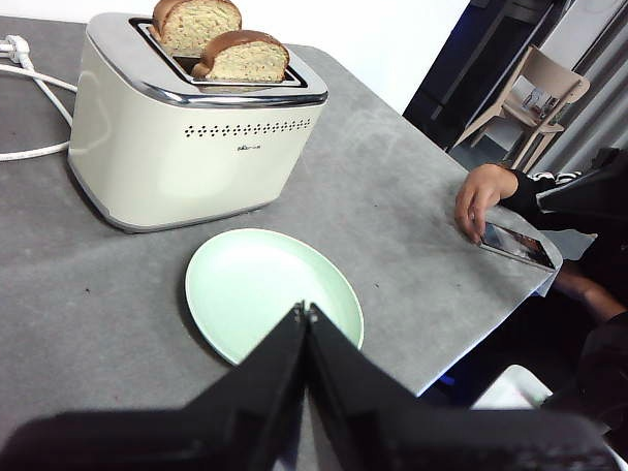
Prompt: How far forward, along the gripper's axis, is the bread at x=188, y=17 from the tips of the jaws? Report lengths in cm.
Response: 39.9 cm.

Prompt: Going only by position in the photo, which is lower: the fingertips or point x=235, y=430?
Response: Point x=235, y=430.

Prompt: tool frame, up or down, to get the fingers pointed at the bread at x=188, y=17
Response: Up.

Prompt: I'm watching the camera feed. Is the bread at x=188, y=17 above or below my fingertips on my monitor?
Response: Above.

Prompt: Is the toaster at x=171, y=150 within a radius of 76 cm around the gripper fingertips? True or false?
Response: True.

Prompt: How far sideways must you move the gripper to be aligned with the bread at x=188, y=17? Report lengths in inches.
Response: 4.6 in to the left.

